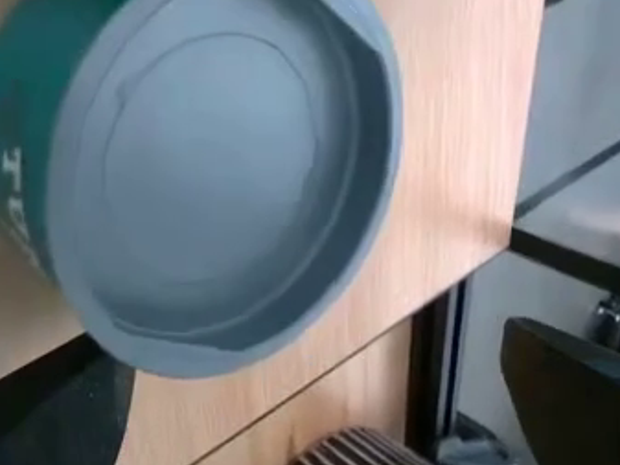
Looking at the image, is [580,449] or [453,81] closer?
[580,449]

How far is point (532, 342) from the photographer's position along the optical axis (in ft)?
0.33

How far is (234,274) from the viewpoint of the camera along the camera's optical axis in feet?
0.34

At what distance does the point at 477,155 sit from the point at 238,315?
12.3 centimetres

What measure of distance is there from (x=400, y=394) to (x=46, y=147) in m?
0.27

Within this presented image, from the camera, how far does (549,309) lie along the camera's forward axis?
115.85 inches

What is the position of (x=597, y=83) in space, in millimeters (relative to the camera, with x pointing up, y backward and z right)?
(562, -2312, 1078)

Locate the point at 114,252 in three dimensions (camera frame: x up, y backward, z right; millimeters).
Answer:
(-3, -85, -29)

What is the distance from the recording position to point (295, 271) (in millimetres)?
110

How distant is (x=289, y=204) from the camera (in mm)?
105

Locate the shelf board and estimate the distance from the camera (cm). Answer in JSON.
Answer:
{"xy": [460, 105], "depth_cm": 18.4}

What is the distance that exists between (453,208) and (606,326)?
12.584ft

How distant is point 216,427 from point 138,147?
3.92 inches

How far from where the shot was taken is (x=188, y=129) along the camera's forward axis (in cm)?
8.7

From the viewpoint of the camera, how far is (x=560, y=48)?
6.637 feet

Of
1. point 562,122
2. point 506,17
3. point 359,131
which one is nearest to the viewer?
point 359,131

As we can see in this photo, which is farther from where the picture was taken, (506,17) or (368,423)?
(368,423)

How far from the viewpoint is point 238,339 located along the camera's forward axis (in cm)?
10.2
